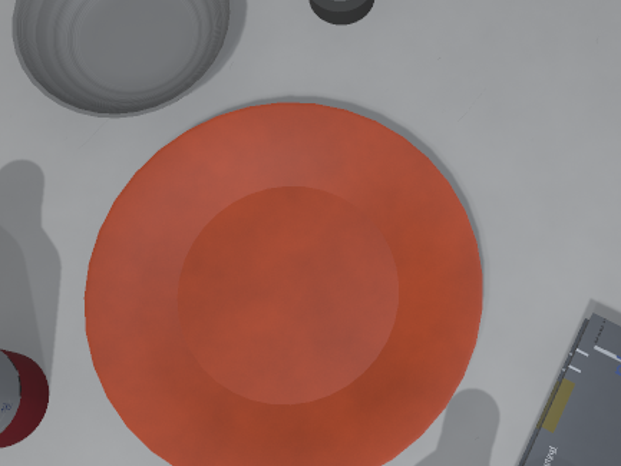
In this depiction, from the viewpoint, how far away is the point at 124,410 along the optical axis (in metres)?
0.52

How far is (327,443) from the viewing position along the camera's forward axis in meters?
0.51

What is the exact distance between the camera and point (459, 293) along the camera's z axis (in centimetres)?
51.5

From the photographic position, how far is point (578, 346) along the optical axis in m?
0.49

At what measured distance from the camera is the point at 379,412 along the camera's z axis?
50.7 centimetres

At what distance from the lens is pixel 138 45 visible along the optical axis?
23.54 inches

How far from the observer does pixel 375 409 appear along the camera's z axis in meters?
0.51

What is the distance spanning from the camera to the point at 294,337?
533 mm
